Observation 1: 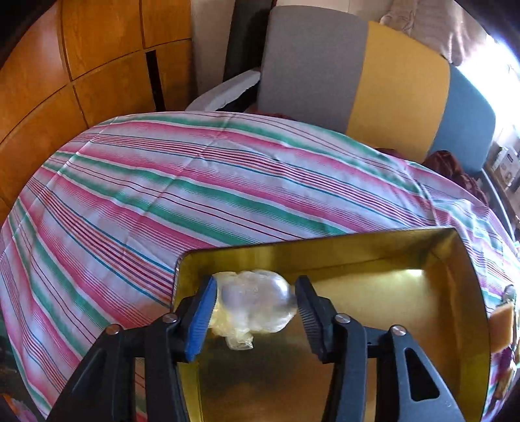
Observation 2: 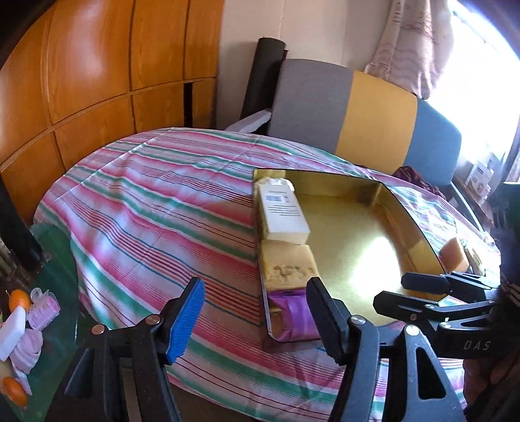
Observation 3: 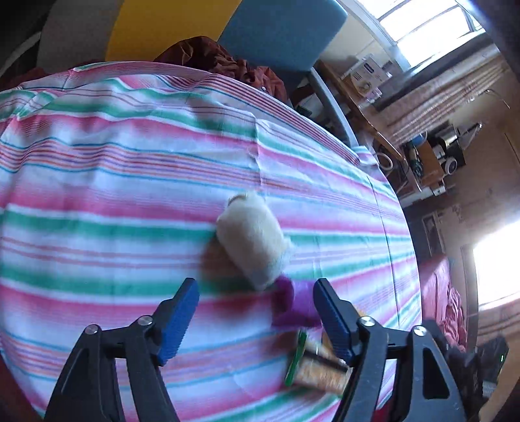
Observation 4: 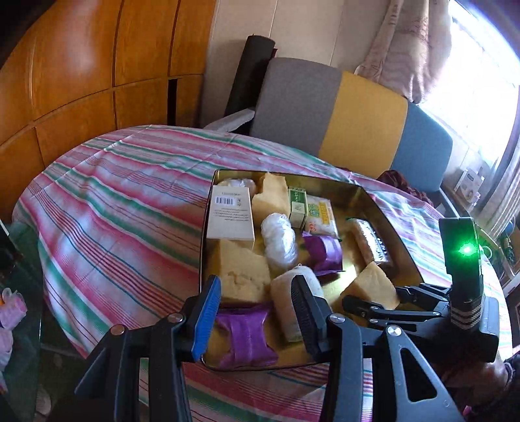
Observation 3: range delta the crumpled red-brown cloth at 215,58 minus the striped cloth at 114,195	168 mm.
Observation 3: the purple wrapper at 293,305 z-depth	163 mm.
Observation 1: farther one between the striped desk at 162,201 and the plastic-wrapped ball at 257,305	The striped desk.
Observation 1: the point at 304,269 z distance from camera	163 mm.
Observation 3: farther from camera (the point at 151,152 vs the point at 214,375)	The point at 151,152.
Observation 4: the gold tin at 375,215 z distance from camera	307 mm.
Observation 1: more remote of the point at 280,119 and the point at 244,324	The point at 280,119.
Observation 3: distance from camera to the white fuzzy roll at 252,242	153 mm.
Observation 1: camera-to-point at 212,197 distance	215 mm.
